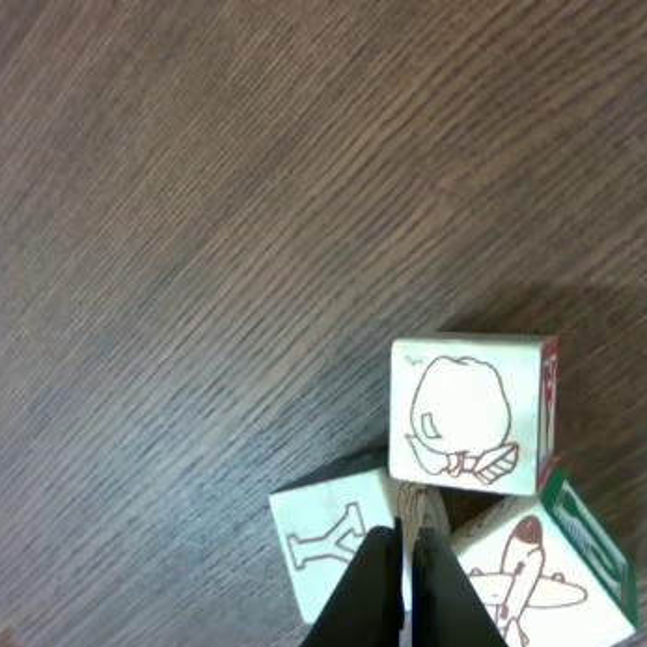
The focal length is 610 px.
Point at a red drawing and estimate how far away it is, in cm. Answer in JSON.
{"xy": [459, 444], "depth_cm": 11.9}
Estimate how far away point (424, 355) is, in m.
0.120
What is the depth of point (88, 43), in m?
0.187
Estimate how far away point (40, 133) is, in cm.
19.5
